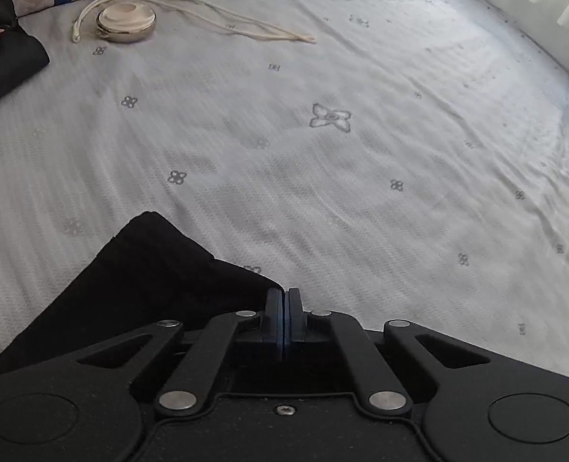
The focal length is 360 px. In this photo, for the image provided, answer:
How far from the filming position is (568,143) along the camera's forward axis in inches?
20.20

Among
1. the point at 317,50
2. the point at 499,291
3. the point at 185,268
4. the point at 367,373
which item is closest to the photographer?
the point at 367,373

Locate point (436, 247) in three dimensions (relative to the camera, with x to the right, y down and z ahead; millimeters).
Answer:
(118, 14, 262)

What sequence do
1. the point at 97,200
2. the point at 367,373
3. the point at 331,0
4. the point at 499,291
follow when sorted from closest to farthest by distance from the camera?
1. the point at 367,373
2. the point at 97,200
3. the point at 499,291
4. the point at 331,0

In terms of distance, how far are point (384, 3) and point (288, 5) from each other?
0.832 ft

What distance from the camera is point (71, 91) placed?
0.233 m

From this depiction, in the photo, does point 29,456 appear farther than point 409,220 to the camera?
No

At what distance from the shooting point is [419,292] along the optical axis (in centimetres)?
23.6

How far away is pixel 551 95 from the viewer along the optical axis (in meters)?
0.633

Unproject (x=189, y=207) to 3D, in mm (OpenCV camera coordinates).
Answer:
(-59, -15, 218)

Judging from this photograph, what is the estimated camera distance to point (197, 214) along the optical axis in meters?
0.217

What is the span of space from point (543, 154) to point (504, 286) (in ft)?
1.012

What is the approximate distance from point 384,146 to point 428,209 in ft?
0.231

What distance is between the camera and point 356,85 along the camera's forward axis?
346 millimetres

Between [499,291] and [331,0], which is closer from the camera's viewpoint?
[499,291]

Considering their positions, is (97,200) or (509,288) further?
(509,288)

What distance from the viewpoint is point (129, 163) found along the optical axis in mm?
219

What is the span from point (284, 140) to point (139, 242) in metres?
0.143

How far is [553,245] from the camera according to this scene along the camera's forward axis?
320mm

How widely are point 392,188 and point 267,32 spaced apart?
22.7 centimetres

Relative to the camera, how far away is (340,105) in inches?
12.51

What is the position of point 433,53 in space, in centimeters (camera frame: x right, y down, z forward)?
(23.4, -27.4, 47.3)

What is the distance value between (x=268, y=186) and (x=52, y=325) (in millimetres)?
162
